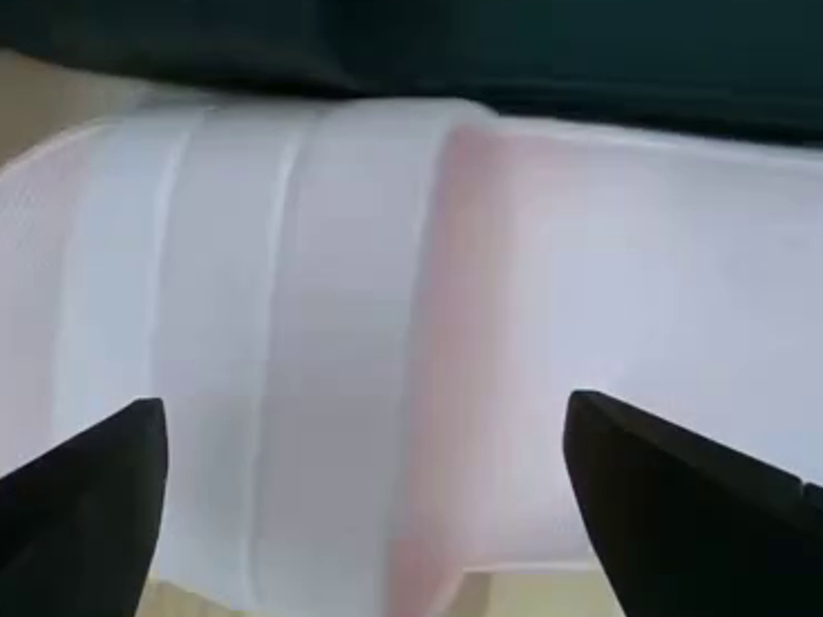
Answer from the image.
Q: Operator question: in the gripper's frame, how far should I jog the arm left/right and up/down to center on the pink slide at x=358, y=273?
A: 0.2 cm to the left / 2.0 cm up
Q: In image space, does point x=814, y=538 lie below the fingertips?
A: Yes
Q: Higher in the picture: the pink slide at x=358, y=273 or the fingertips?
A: The pink slide at x=358, y=273
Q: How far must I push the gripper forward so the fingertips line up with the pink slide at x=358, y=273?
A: About 1.5 cm
